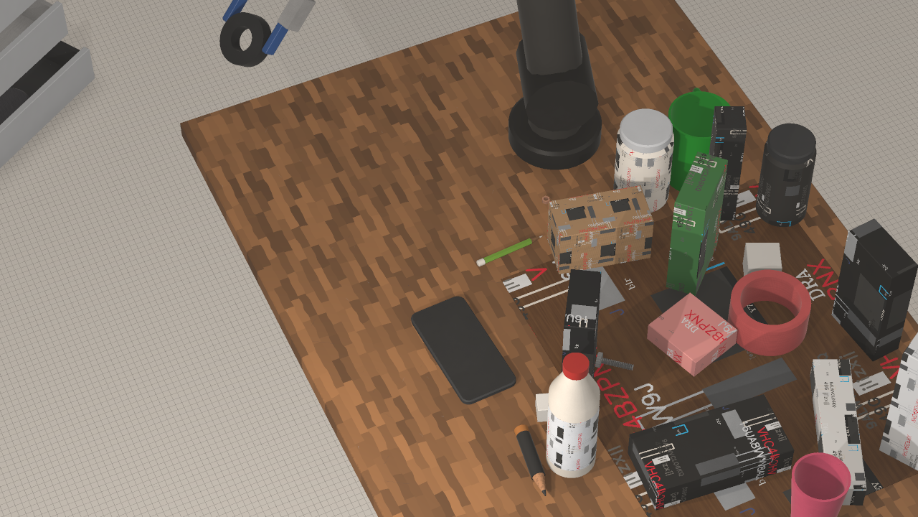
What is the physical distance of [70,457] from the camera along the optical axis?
3.418 m

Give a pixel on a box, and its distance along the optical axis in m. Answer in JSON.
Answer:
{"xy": [710, 452], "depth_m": 2.589}

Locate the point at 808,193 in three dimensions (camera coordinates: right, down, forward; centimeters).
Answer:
(45.1, -8.4, 282.9)

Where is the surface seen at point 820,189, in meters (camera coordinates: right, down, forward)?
(0.618, -0.117, 3.756)

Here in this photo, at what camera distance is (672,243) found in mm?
2731

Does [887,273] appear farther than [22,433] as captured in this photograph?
No

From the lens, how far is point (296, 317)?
2775 millimetres

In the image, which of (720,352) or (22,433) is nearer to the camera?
(720,352)

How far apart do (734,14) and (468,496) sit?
1676 millimetres

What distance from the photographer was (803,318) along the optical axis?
2706 mm

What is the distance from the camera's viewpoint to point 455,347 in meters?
2.732

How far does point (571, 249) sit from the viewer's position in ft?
9.122

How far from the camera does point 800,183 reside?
2.792 m

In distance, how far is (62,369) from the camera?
3527 millimetres

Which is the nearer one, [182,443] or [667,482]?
[667,482]

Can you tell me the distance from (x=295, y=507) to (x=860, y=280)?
107.3 cm

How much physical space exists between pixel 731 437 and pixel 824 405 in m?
0.126

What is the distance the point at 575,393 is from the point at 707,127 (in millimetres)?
560
